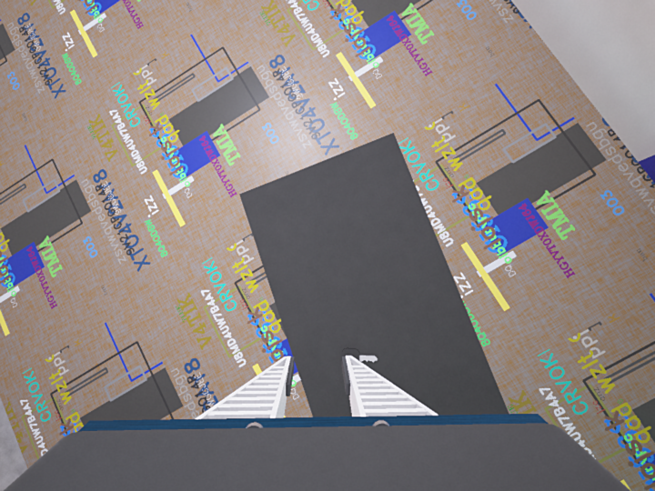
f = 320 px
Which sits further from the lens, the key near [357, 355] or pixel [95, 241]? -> Pixel [95, 241].
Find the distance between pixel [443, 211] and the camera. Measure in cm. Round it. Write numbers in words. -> Forty-four centimetres.
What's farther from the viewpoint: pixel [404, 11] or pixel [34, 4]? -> Pixel [34, 4].
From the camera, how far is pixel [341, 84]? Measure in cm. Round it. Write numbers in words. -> Forty-seven centimetres.
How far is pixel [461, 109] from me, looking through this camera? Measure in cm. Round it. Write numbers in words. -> Forty-five centimetres.
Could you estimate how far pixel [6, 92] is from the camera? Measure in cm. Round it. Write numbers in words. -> Fifty-four centimetres.
